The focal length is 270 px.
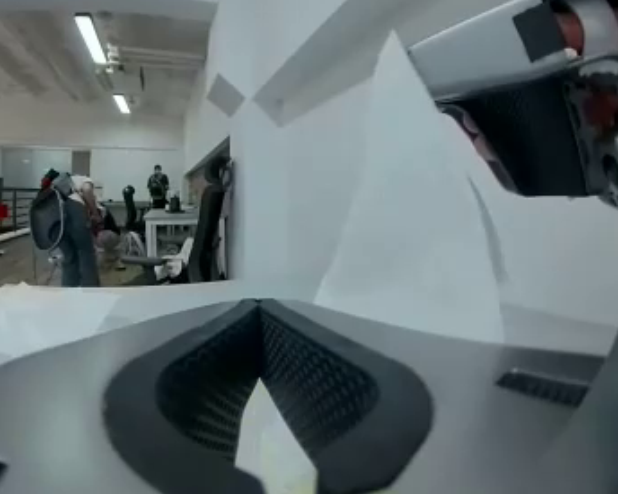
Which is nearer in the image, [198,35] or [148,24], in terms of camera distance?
[148,24]

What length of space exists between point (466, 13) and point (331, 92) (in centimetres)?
57.4

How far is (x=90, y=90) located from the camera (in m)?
3.55

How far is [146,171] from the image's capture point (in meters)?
4.47

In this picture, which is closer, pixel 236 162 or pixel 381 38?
pixel 381 38

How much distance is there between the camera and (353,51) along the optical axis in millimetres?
772

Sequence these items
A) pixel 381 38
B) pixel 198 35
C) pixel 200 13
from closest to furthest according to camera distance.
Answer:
pixel 381 38, pixel 200 13, pixel 198 35

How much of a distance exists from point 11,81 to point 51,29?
224.1 centimetres

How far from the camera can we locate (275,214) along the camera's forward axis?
1.43 metres

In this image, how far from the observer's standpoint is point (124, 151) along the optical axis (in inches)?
164.89

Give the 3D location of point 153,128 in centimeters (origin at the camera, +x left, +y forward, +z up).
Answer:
(300.9, 434.5, 220.9)

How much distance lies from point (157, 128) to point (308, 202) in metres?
4.77

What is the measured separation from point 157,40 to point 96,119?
7.754ft

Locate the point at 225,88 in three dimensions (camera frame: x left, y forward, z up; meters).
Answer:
(0.442, 1.257, 0.854)

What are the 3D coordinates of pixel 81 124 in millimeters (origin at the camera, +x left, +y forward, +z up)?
(4277, 3641, 2099)

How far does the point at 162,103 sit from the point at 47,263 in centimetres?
356.8

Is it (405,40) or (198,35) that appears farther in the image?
(198,35)

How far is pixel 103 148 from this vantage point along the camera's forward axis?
3.95m

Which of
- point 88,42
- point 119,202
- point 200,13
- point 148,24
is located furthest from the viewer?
point 119,202

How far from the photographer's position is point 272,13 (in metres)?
0.91

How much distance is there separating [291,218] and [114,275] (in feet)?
9.72

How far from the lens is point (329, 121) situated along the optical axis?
0.97 metres

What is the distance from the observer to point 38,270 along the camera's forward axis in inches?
94.58
